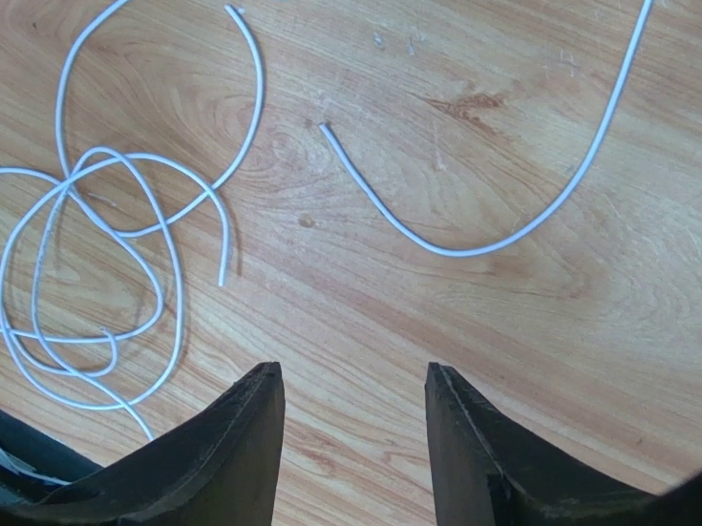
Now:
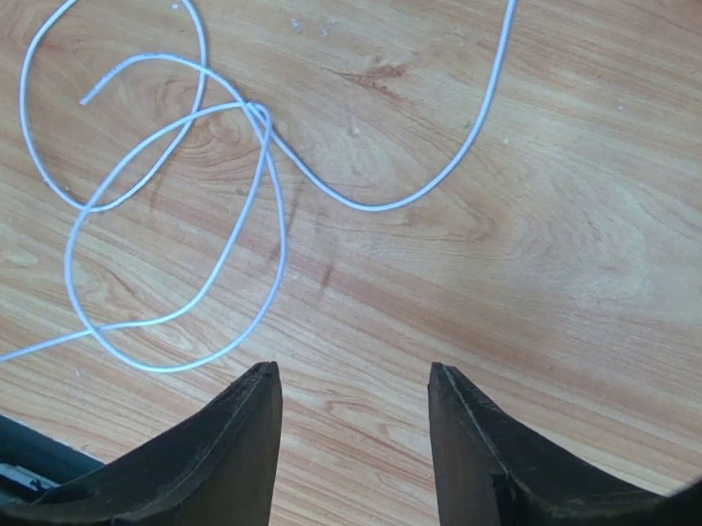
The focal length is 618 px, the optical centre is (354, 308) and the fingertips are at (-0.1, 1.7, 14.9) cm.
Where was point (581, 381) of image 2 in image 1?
[672, 458]
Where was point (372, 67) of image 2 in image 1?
[464, 94]
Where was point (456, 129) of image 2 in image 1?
[556, 171]
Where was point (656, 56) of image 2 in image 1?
out of view
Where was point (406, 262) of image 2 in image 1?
[485, 314]
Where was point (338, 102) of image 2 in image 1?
[422, 132]
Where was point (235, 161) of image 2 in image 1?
[300, 189]
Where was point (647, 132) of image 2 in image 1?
out of view
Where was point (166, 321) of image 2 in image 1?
[215, 353]
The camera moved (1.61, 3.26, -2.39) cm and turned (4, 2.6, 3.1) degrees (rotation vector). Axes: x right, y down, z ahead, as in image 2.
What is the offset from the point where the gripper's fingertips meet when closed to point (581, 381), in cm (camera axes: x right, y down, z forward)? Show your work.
In image 1: (672, 458)
Lens distortion: small
With the camera's turn undone = (672, 458) rotated by (-4, -2.6, -3.1) degrees = (651, 484)
Shift in y = 484 - 381 = 103 px
Pixels from centre = 484 - 308 = 176 px
Depth = (focal length * move down - pixels from centre * move ahead) / shift = (618 * 3.26 - 176 * (-2.39)) / 103 = (2014.68 - (-420.64)) / 103 = 2435.32 / 103 = 23.6 cm
Right of the camera = (x - centre x) * depth / focal length = (581 - 354) * 23.6 / 618 = 8.7 cm
Down from the camera = (y - centre y) * depth / focal length = (381 - 308) * 23.6 / 618 = 2.8 cm
From the fingertips = (right, down, depth) - fingertips = (8.7, 2.8, 23.6) - (-0.1, 1.7, 14.9) = (8.8, 1.1, 8.7) cm
Would the fingertips close on that exact spot? no
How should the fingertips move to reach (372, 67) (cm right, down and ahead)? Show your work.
In image 1: (464, 94)
Lens distortion: small
With the camera's turn undone = (464, 94) rotated by (-4, -2.6, -3.1) degrees = (423, 138)
Shift in y = 138 - 67 = 71 px
Pixels from centre = 138 - 308 = -170 px
Depth = (focal length * move down - pixels from centre * move ahead) / shift = (618 * 3.26 - (-170) * (-2.39)) / 71 = (2014.68 - 406.3) / 71 = 1608.38 / 71 = 22.7 cm
Right of the camera = (x - centre x) * depth / focal length = (372 - 354) * 22.7 / 618 = 0.7 cm
Down from the camera = (y - centre y) * depth / focal length = (67 - 308) * 22.7 / 618 = -8.9 cm
From the fingertips = (right, down, depth) - fingertips = (0.7, -8.9, 22.7) - (-0.1, 1.7, 14.9) = (0.8, -10.6, 7.8) cm
Would the fingertips close on that exact spot? no
